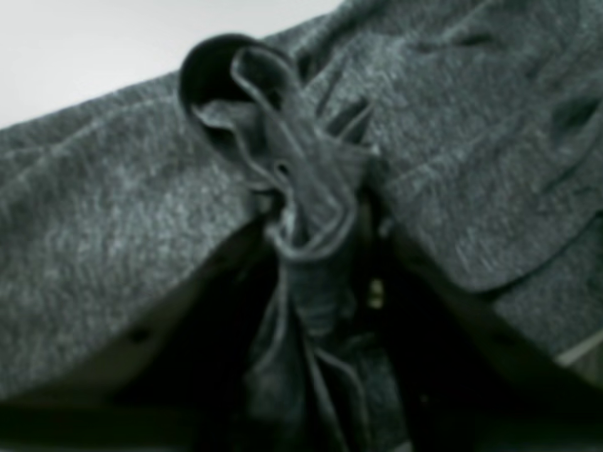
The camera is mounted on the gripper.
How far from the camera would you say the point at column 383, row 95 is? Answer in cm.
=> The camera is 13.7 cm from the point at column 383, row 95.
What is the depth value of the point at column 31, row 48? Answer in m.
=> 0.138 m or so.
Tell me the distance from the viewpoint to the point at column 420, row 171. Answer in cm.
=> 13.7 cm, roughly.
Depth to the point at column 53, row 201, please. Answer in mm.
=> The camera is 131 mm from the point at column 53, row 201.
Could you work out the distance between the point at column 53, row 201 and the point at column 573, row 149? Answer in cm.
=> They're about 21.1 cm apart.
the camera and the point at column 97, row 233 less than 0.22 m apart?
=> yes
